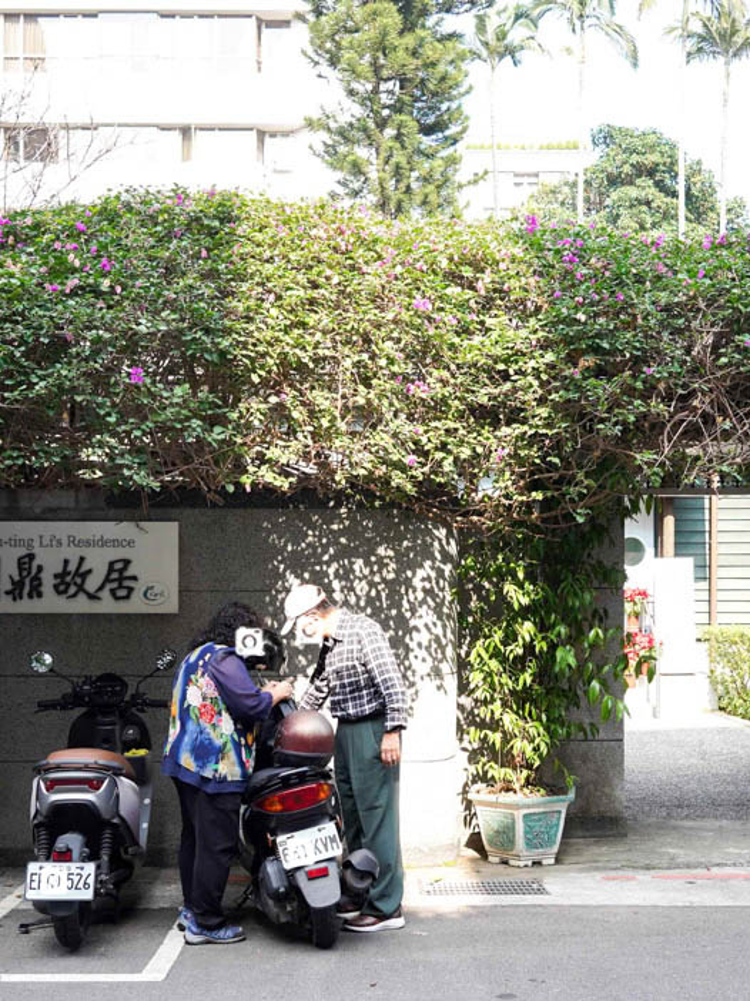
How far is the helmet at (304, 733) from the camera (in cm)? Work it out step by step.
Opposite edges: (275, 737), (335, 737)
Physical size ≈ 30.2 cm
Apparent size = 335 - 275 = 60 px
Focal length ≈ 1240 px
Depth = focal length × physical size / apparent size = 1240 × 30.2 / 60 = 624.1 cm
